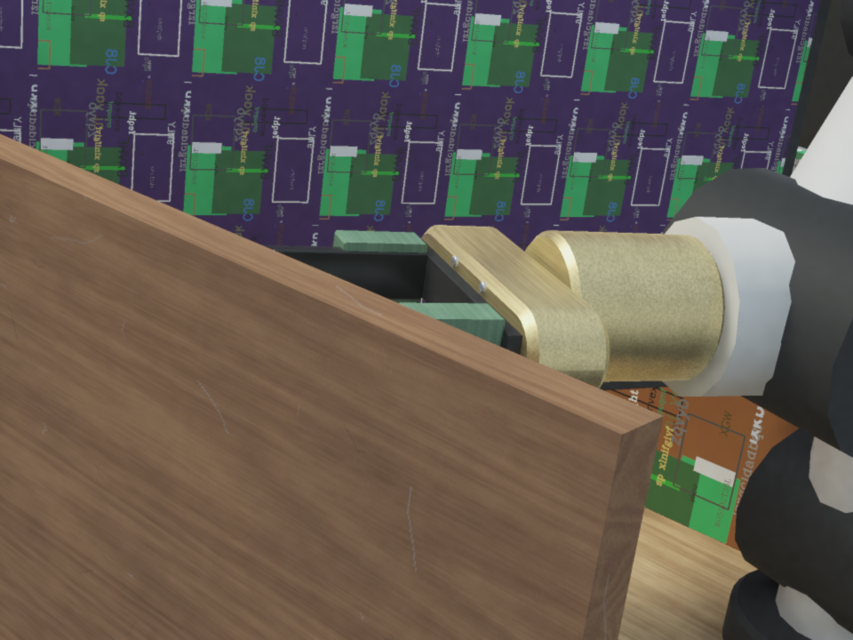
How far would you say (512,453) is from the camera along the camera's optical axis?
0.36m

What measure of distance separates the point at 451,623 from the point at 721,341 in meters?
0.25

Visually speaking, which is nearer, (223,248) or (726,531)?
(223,248)

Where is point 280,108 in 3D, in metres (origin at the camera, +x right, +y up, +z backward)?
(-0.083, 0.120, -0.743)

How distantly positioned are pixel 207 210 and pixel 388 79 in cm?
12.9

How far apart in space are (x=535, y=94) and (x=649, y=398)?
338mm

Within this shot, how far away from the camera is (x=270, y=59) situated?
28.74 inches

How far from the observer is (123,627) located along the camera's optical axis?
1.658 feet

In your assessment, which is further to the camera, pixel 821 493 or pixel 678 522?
pixel 678 522

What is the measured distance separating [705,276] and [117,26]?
33.5 centimetres

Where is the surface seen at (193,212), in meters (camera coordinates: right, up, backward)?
(-0.132, 0.061, -0.745)

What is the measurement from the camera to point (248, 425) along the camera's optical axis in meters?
0.43

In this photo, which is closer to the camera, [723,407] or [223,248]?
[223,248]

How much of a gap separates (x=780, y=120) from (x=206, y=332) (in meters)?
0.56

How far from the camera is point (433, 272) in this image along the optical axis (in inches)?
23.41

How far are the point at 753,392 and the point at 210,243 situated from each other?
288mm

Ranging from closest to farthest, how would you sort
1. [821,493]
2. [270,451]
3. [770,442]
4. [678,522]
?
[270,451]
[821,493]
[770,442]
[678,522]

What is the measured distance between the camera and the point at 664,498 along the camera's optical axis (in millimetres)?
1060

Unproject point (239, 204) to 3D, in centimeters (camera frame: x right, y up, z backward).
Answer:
(-10.8, 6.6, -75.5)

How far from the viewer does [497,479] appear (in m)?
0.36

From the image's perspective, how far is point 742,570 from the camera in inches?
39.30

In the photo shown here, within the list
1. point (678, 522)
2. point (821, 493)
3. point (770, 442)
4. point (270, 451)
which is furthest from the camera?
point (678, 522)

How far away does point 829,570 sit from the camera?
2.679ft
